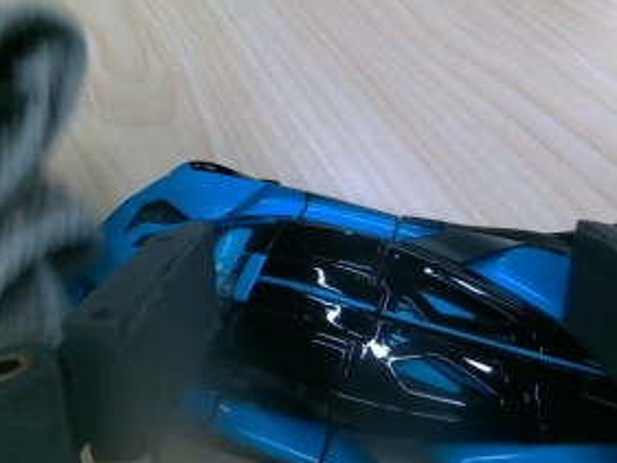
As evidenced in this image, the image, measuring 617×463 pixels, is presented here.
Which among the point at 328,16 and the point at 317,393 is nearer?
the point at 317,393

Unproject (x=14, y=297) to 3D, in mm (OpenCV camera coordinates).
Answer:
(-58, 13, 100)

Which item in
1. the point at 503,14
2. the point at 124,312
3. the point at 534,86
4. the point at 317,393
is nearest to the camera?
the point at 124,312

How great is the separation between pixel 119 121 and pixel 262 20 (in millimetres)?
75

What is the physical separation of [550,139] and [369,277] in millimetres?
93

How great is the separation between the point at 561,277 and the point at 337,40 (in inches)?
5.38

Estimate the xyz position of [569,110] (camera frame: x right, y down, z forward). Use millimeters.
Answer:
(90, -42, 156)

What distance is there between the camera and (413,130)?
0.533 ft

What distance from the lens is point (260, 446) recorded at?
9.8 centimetres

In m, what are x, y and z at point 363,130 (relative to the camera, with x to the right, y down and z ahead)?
(0.020, -0.036, 0.166)

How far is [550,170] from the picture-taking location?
14.5cm

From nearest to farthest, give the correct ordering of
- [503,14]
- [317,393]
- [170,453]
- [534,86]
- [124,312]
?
[124,312] → [317,393] → [170,453] → [534,86] → [503,14]

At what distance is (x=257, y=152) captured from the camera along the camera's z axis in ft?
0.56

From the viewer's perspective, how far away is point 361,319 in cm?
9.4

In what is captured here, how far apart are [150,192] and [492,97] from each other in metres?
0.12

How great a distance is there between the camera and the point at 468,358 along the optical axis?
0.09 meters

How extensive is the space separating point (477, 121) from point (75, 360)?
14.1 cm

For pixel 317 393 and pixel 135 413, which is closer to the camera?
pixel 135 413

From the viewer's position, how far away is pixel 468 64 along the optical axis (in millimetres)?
175

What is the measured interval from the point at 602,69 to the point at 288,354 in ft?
0.51

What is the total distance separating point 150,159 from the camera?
0.578ft

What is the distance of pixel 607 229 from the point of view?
0.08 m

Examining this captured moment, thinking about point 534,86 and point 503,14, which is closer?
point 534,86
